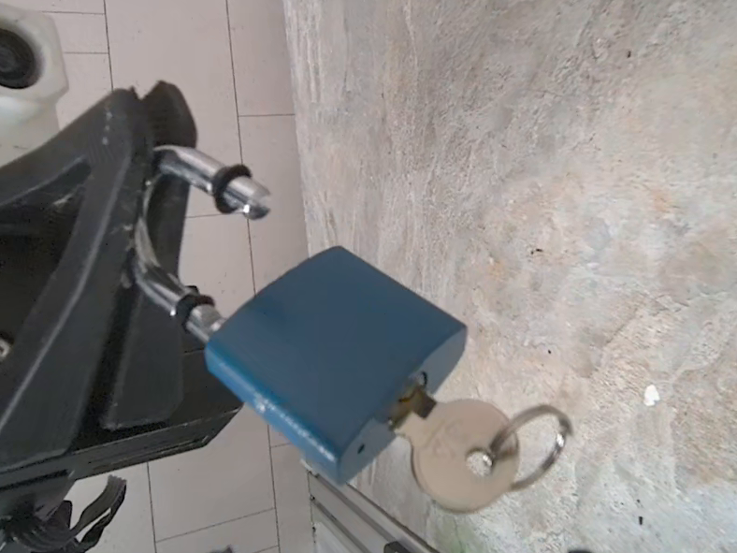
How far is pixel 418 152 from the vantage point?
16.00 inches

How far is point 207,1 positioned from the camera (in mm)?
662

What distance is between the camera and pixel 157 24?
64.3cm

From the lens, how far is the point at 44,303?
0.445ft

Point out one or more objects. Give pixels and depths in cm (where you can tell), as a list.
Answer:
- blue padlock (336, 352): 11.3 cm
- silver key (457, 459)

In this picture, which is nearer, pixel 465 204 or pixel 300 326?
pixel 300 326

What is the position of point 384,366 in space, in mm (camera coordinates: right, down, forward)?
(3, 14, 112)

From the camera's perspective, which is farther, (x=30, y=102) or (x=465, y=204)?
(x=465, y=204)

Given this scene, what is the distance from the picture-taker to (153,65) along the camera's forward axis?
64.3 cm

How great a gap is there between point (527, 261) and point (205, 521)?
49.1 centimetres

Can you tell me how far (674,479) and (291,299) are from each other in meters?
0.20

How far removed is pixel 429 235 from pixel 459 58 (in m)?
0.11

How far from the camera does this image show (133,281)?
0.14 meters

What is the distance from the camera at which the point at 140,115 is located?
0.398 ft

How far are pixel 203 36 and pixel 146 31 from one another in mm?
57

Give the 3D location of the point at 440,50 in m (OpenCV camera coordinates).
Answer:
(0.043, -0.127, 0.369)

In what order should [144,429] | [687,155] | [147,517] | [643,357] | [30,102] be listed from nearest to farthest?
[144,429] < [30,102] < [687,155] < [643,357] < [147,517]

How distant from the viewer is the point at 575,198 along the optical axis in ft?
0.92
